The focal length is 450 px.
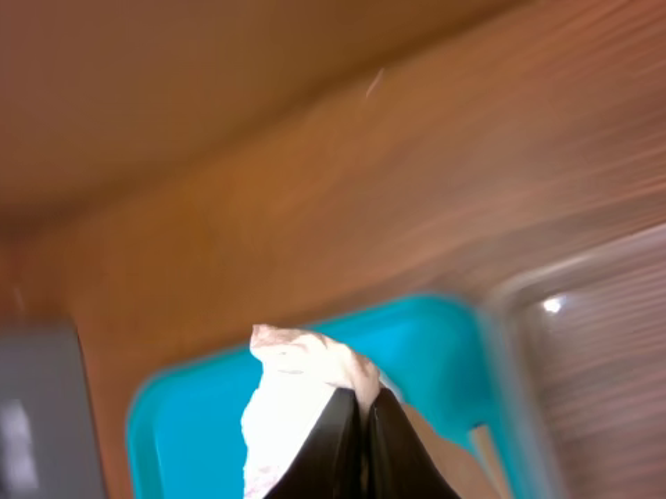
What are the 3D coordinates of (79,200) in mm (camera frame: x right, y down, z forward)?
(-240, -47, 441)

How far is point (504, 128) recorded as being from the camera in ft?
1.00

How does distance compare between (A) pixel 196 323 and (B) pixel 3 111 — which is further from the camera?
(A) pixel 196 323

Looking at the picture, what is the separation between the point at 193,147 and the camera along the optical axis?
39.9cm

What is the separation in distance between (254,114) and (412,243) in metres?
0.17

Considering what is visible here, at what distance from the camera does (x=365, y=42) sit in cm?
32.2

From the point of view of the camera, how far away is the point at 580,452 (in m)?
0.26

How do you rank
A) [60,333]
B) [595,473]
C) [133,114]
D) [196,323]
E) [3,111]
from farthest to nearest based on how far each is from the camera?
[60,333] → [196,323] → [133,114] → [3,111] → [595,473]

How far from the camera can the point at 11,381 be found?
364mm

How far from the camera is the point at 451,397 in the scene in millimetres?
291

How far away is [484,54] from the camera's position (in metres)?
0.32

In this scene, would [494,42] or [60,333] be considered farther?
[60,333]

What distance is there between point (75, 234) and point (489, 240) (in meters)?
0.38

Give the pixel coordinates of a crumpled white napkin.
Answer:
(286, 406)

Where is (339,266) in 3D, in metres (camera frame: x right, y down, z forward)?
(0.005, 0.013, 0.338)

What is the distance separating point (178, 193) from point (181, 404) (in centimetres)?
17.8

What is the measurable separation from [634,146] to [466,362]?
0.576 ft

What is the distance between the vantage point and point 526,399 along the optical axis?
277 millimetres
